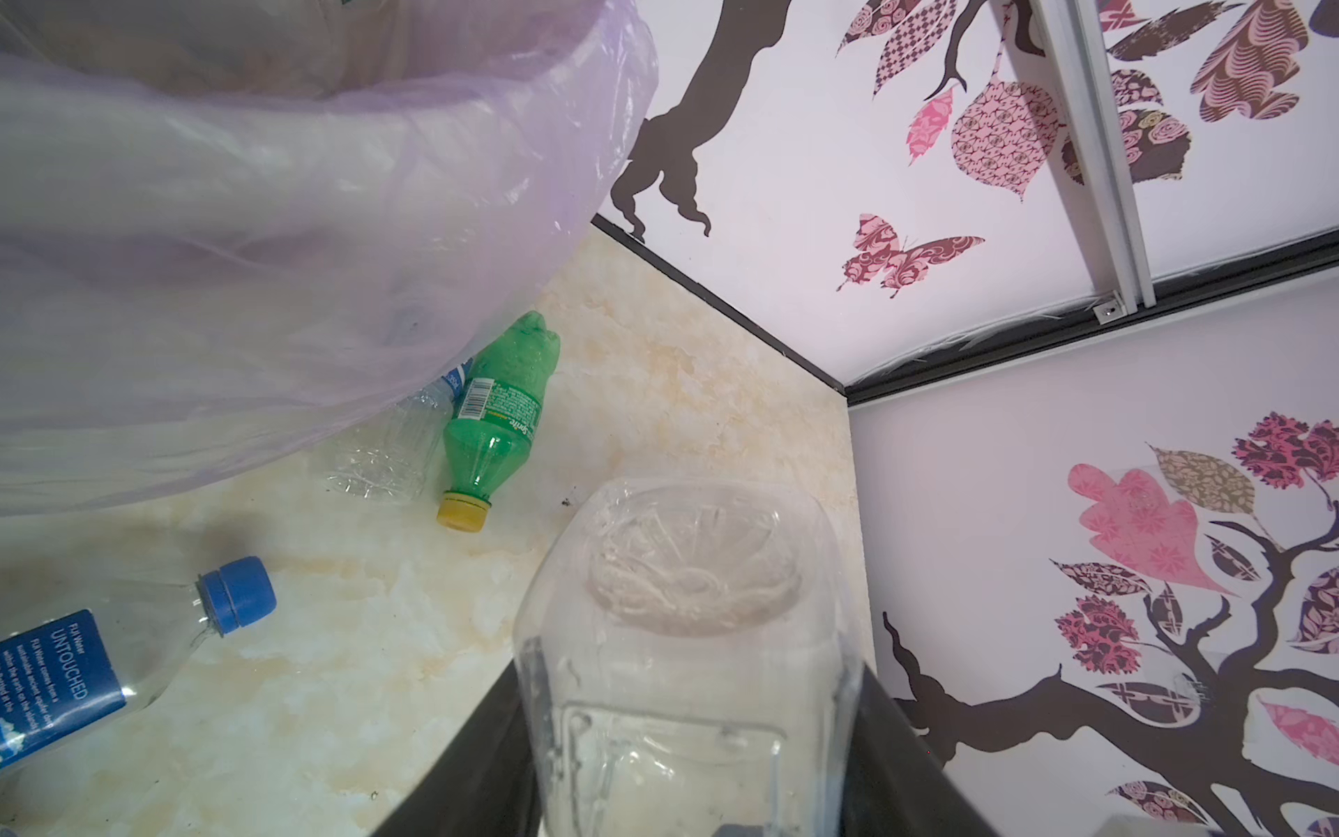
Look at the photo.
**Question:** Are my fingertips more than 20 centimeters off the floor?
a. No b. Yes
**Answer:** b. Yes

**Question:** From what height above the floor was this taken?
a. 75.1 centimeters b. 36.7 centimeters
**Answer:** b. 36.7 centimeters

